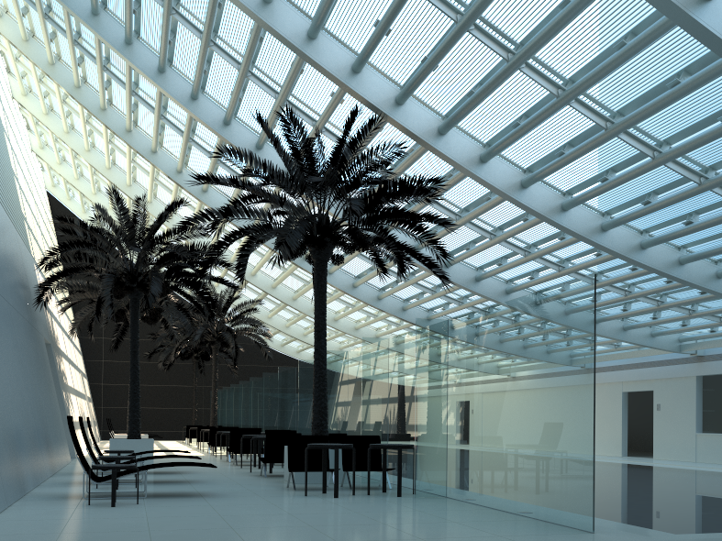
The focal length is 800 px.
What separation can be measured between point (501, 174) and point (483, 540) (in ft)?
32.0

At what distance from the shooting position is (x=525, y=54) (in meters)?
12.4

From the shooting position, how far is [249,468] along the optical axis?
18.3 metres

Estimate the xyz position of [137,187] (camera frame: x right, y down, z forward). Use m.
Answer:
(-8.63, -3.11, 32.06)

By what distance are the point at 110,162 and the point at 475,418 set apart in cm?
2409

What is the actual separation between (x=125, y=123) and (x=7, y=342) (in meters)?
14.2

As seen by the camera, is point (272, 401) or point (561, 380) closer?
point (561, 380)

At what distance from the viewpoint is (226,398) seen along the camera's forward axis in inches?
1414

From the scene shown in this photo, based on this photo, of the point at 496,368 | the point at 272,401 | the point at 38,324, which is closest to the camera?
the point at 496,368

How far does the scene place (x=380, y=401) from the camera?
47.2 feet

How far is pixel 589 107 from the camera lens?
43.0 feet

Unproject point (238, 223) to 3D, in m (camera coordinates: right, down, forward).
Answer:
(-3.96, -1.48, 26.70)

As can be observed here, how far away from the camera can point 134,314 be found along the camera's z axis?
64.1ft

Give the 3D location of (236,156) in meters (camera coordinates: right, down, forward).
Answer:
(-2.12, -1.89, 14.19)

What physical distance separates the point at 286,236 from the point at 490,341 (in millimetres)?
4362

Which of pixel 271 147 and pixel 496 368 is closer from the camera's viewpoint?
pixel 496 368

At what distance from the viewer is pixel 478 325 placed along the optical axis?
35.7ft

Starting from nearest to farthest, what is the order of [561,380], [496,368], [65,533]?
[65,533], [561,380], [496,368]

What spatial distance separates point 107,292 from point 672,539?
45.6 feet

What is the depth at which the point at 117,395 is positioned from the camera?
42406 millimetres

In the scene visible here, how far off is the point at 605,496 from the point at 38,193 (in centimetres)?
2887

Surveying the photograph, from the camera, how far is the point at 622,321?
23.1m
